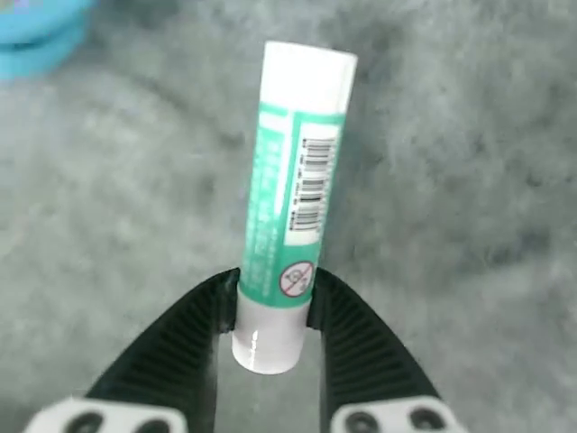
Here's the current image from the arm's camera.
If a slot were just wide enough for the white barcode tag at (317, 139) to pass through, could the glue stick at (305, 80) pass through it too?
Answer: No.
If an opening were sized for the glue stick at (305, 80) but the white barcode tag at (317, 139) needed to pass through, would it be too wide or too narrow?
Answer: Too wide.
